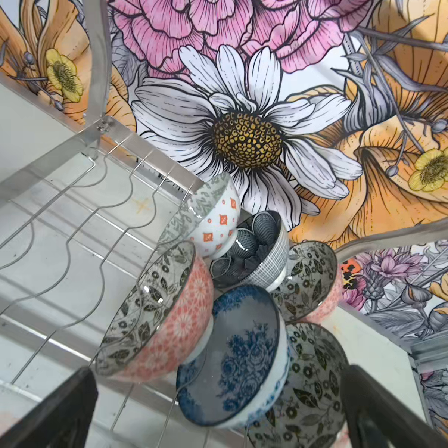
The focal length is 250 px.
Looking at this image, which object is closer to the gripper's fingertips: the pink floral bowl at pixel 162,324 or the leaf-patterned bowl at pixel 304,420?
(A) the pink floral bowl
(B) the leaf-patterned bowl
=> A
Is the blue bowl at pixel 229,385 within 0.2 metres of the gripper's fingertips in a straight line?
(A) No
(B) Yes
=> B
